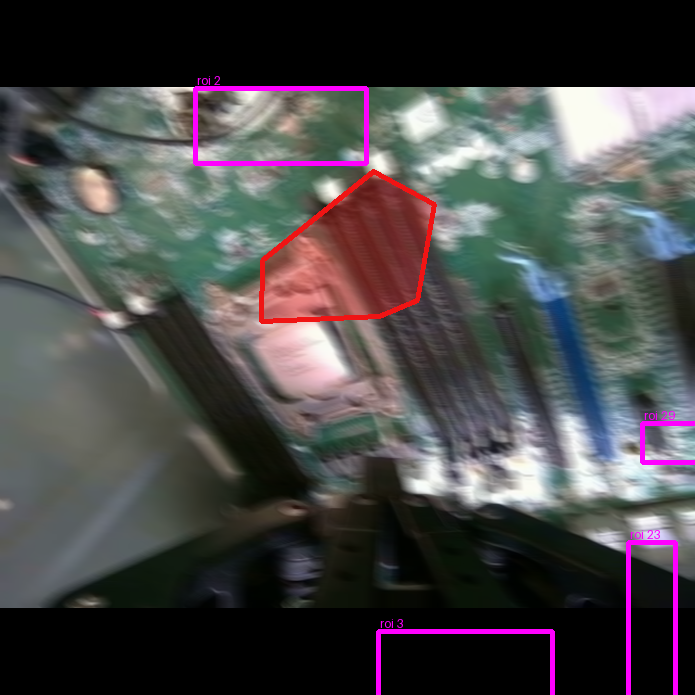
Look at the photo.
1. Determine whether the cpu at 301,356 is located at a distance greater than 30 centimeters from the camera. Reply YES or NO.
NO
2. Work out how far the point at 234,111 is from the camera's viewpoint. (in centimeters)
About 17 centimeters
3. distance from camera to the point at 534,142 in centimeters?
About 15 centimeters
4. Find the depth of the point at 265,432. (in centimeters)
About 25 centimeters
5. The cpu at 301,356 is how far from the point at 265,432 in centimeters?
About 7 centimeters
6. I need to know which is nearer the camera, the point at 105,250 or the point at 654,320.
The point at 654,320
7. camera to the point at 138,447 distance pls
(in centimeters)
About 23 centimeters
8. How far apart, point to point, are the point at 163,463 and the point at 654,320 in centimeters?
About 25 centimeters
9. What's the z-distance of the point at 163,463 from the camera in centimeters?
About 24 centimeters
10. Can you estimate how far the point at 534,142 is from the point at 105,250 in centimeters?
About 21 centimeters
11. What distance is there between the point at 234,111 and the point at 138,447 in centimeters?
About 17 centimeters
